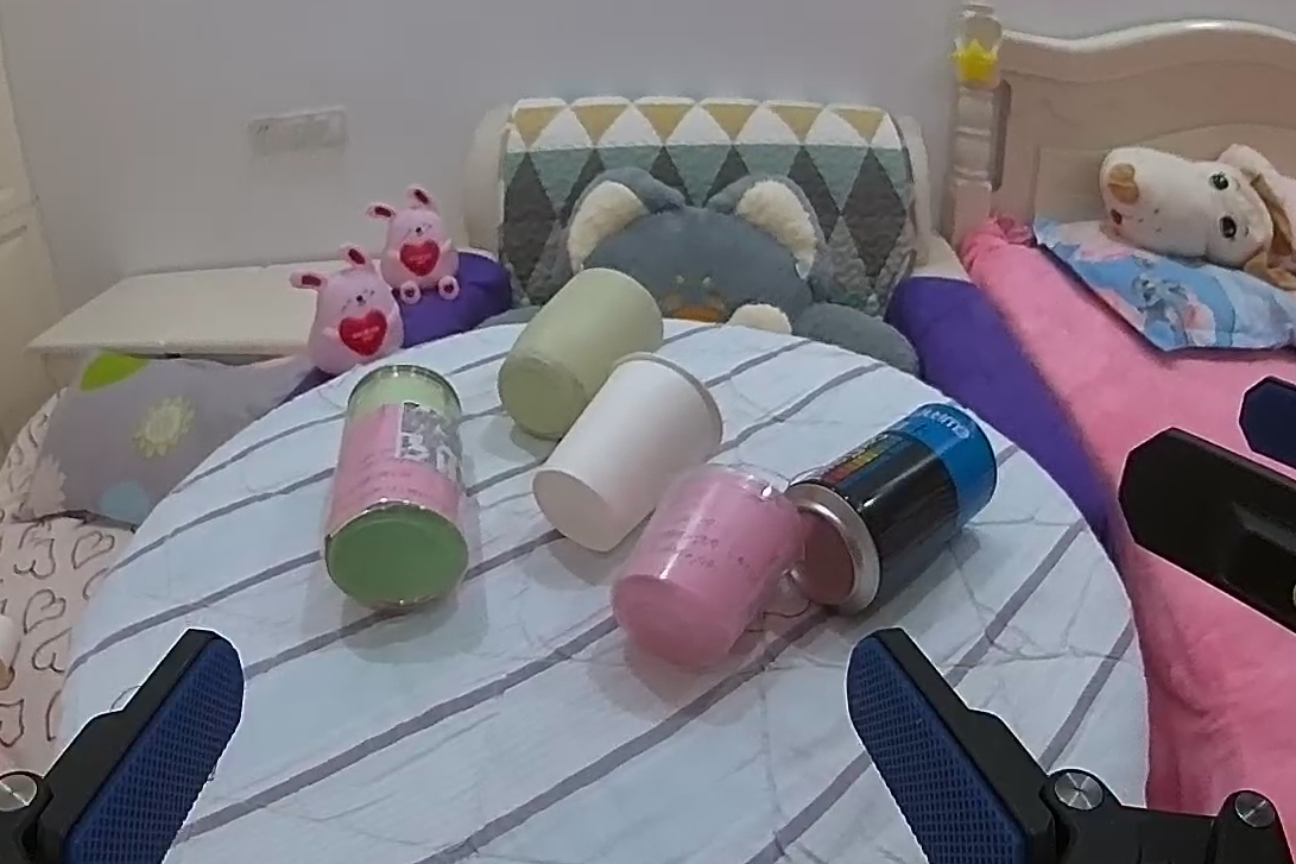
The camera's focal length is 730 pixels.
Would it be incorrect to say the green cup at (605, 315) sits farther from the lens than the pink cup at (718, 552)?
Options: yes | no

no

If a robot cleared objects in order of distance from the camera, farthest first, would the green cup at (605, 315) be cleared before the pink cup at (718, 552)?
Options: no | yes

yes

